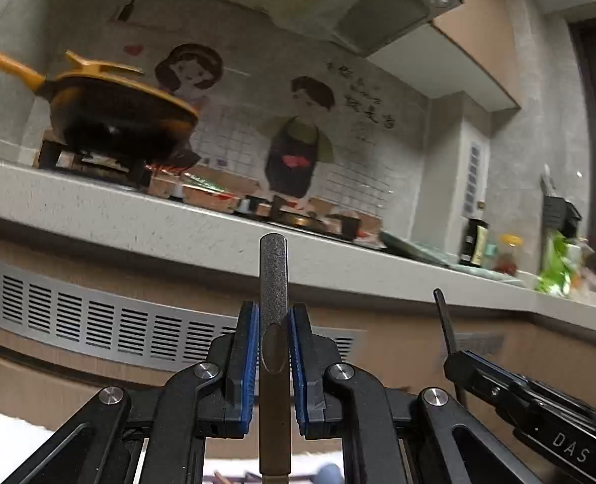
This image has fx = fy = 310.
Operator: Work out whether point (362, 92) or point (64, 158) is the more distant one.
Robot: point (362, 92)
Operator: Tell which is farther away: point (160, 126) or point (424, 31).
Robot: point (424, 31)
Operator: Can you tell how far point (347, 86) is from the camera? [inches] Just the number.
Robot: 38.8
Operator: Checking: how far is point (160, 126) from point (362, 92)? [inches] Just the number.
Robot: 31.9
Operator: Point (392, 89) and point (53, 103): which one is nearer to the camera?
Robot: point (53, 103)
